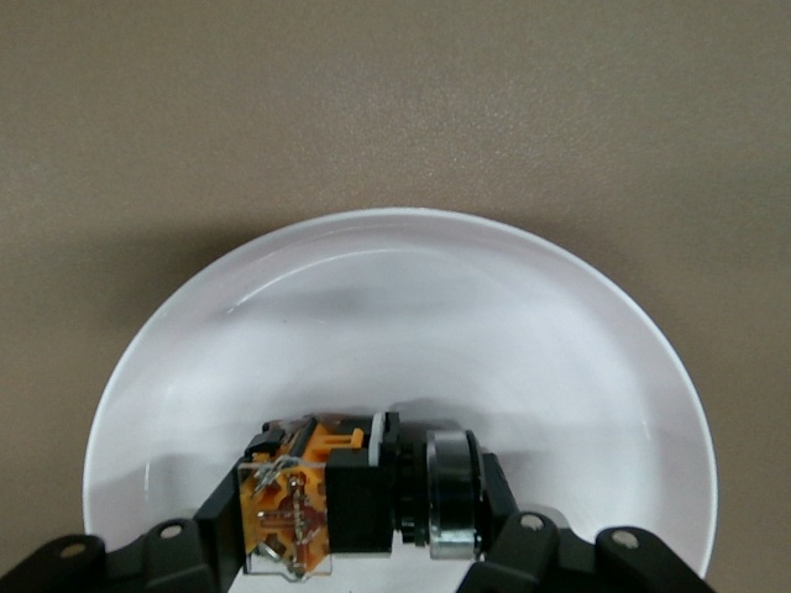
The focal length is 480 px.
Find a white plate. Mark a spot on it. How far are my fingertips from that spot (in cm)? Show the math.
Where the fingertips would meet: at (366, 472), depth: about 16.4 cm
White plate: at (427, 314), depth: about 14.3 cm
Forward = object depth - fingertip depth = 14.3 - 16.4 = -2.1 cm
Right of the fingertips: about 1.9 cm
Down from the fingertips: about -5.5 cm
Straight-line distance = sqrt(forward^2 + right^2 + down^2) = sqrt((-2.1)^2 + 1.9^2 + (-5.5)^2) = 6.2 cm
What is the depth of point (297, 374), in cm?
14.6
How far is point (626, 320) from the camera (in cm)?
13.7
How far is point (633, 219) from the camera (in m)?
0.14
